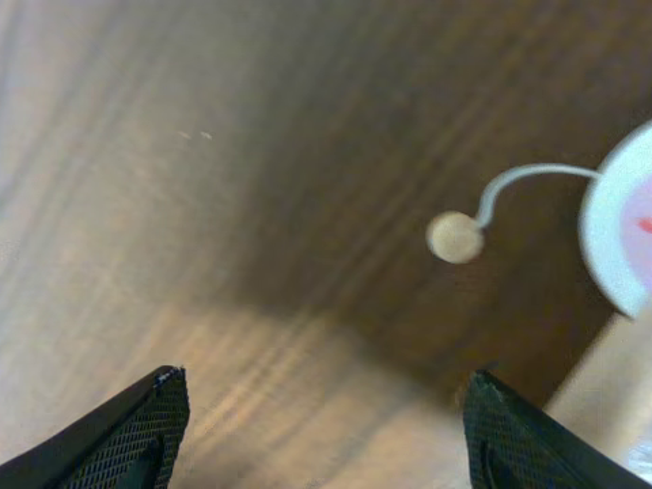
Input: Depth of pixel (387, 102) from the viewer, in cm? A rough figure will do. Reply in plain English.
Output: Somewhere near 12cm.
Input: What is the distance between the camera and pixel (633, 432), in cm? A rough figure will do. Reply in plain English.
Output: That's 9cm.
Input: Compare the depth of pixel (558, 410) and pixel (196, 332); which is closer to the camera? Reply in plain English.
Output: Going with pixel (558, 410).
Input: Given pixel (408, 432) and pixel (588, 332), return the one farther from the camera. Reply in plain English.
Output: It's pixel (408, 432).
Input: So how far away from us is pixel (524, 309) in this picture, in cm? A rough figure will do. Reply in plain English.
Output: 11cm from the camera.
